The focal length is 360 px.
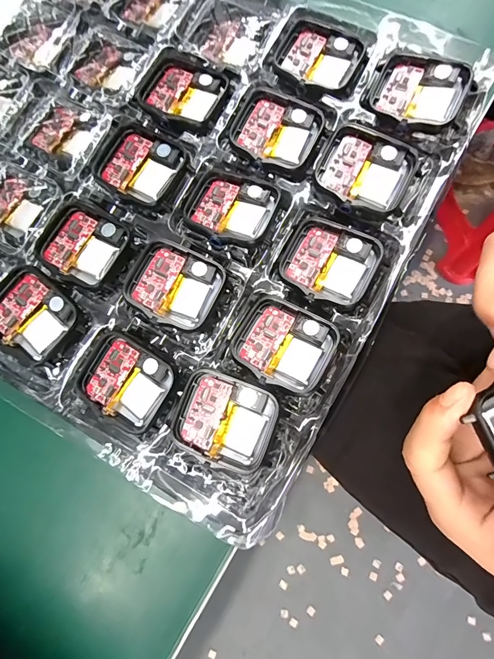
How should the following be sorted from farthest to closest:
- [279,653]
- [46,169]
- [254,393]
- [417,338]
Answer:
[279,653] → [417,338] → [46,169] → [254,393]

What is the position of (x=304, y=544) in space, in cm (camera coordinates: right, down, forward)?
(12.9, 48.4, 80.3)

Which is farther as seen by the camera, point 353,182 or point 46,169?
point 46,169

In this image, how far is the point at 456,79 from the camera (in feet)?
0.581

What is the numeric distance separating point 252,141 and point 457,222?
0.817 metres

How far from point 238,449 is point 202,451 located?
0.051ft

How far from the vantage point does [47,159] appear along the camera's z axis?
0.199 m

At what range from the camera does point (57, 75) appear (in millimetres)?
209

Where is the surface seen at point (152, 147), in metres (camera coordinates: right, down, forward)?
(-0.048, -0.092, 0.182)

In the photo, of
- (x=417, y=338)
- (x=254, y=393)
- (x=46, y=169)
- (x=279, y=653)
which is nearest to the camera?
(x=254, y=393)

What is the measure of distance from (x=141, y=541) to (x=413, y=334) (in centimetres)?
27.4

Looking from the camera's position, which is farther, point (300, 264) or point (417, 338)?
point (417, 338)

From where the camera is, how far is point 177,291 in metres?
0.173

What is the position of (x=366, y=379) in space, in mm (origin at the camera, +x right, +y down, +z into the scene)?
(92, 38, 274)

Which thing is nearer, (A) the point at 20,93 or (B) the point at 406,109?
(B) the point at 406,109

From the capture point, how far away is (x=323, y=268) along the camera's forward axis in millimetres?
172

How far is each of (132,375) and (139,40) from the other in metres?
0.193

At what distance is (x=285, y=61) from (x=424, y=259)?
0.870 metres

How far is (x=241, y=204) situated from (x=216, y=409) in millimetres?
102

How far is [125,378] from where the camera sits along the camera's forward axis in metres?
0.168

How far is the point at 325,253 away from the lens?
0.173 meters

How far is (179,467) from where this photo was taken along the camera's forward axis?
0.165 m

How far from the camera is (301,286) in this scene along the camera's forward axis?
0.549 feet
